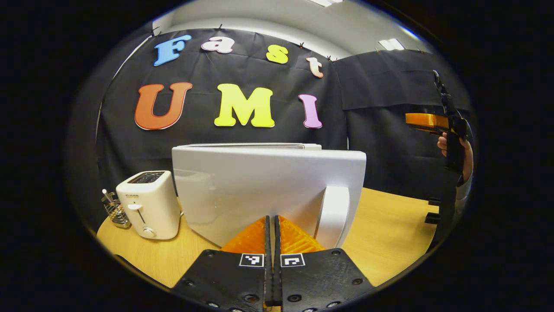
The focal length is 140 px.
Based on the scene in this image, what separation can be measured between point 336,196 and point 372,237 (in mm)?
309

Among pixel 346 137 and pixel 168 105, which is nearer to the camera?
pixel 168 105

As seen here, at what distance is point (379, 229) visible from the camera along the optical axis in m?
0.268

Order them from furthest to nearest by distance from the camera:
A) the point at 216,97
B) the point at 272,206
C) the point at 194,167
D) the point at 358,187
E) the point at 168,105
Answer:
the point at 216,97, the point at 168,105, the point at 194,167, the point at 272,206, the point at 358,187

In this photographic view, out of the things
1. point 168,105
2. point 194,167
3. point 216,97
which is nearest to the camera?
point 194,167

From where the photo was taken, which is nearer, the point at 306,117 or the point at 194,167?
the point at 194,167

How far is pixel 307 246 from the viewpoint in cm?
8.2

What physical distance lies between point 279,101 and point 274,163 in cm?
77.1

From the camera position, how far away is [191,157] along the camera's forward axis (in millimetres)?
179

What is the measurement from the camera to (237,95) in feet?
2.214

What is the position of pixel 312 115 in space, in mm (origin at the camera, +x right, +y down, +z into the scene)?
(261, -329, 891)

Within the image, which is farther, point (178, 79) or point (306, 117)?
point (306, 117)

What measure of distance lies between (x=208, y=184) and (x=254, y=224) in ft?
0.298

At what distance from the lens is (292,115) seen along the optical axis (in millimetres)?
830

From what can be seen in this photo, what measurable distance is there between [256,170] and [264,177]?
1.2 centimetres

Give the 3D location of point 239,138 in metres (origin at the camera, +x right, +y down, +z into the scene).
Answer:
(-0.179, -0.109, 0.690)

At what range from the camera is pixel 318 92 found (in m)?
0.928

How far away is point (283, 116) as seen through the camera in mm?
805

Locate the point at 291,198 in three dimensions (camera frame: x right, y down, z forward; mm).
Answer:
(17, 48, 135)

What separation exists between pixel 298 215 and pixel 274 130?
0.689 m

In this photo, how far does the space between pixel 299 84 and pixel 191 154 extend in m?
0.945

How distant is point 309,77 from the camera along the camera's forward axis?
0.899m

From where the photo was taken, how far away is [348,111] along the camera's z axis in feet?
3.336
